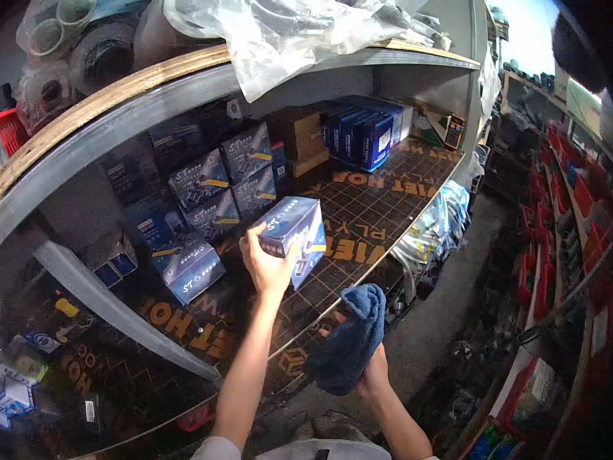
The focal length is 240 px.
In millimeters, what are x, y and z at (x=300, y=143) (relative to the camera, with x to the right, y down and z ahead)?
(-15, -271, 706)

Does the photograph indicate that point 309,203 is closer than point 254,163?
Yes

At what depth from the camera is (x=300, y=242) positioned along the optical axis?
0.395 meters

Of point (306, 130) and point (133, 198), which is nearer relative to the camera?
point (133, 198)

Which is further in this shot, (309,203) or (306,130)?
(306,130)

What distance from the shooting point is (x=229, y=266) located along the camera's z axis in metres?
0.521

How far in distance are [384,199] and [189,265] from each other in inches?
20.68

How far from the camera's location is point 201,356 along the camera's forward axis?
0.362m

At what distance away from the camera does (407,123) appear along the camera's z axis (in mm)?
883

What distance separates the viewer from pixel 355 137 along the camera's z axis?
686 mm

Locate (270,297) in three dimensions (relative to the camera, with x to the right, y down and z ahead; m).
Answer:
(-0.053, 0.103, 0.343)

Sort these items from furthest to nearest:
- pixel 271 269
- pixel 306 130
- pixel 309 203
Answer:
pixel 306 130, pixel 309 203, pixel 271 269

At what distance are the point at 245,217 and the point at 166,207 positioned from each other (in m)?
0.209

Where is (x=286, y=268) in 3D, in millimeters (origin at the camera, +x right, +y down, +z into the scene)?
(-30, 60, 361)

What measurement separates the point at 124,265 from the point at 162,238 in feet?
0.447

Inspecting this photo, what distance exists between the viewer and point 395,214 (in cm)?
59.4

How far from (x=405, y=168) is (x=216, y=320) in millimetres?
737

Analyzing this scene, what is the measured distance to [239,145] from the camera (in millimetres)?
475

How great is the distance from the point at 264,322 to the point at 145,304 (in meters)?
0.329

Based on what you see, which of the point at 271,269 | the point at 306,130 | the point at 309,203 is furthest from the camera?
the point at 306,130

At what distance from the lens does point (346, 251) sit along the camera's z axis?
1.716 feet

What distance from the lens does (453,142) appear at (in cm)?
82.1

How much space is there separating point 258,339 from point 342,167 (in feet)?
2.066
